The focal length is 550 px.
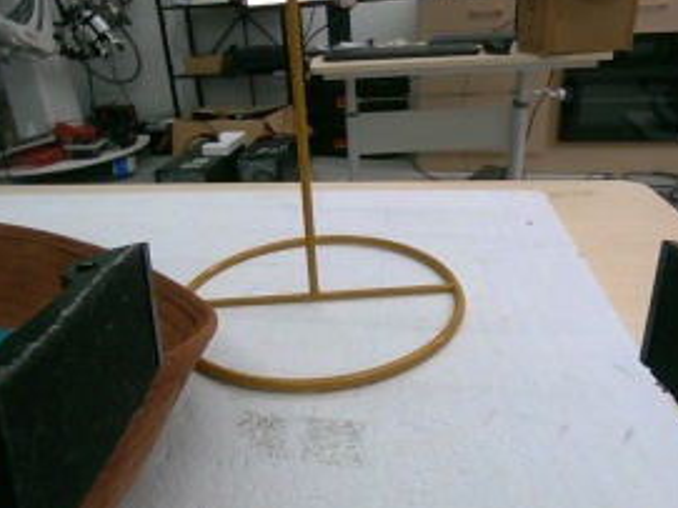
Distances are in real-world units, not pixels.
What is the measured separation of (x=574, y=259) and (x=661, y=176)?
2556mm

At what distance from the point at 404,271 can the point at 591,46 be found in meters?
1.353

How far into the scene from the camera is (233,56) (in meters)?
3.169

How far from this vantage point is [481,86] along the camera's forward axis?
2521 millimetres

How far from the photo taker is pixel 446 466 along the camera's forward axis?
20.6cm

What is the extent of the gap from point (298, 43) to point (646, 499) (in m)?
0.244

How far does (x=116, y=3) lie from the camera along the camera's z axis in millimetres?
3062

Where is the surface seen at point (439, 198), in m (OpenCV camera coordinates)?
(0.088, -0.049, 0.479)

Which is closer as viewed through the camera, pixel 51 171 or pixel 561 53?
pixel 561 53

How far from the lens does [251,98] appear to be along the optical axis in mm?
3366

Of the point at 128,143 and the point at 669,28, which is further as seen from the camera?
the point at 128,143

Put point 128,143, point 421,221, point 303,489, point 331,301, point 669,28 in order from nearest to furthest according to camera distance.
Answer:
point 303,489 < point 331,301 < point 421,221 < point 669,28 < point 128,143

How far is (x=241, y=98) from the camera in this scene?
337.9 cm

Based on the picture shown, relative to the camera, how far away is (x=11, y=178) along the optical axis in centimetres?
274.4

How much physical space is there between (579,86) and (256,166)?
158.6 cm

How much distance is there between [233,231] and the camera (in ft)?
1.419

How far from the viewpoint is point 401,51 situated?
1576 mm

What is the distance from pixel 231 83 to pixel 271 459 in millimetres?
3403

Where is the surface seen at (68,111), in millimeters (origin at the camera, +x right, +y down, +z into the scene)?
(-1525, -807, 3053)

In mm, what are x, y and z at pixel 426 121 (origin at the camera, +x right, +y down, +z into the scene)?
(327, -495, 2018)

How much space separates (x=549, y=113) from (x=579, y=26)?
1.176 meters

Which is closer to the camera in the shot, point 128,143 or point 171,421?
point 171,421

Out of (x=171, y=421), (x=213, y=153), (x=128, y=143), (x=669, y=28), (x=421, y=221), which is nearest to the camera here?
(x=171, y=421)
